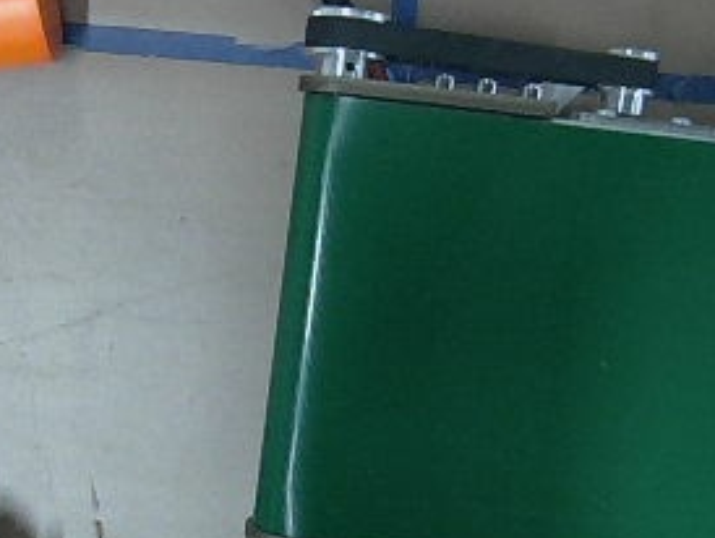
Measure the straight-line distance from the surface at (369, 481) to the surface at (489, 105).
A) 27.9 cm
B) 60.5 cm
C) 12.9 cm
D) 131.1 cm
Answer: C
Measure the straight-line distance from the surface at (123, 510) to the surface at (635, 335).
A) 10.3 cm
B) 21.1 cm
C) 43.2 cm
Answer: B
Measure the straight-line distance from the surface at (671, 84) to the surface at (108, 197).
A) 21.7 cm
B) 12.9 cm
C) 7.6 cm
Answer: A
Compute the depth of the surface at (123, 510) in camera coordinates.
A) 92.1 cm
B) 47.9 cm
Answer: B
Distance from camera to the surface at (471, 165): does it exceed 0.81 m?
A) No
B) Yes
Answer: A
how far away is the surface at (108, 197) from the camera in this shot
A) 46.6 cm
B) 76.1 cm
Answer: A
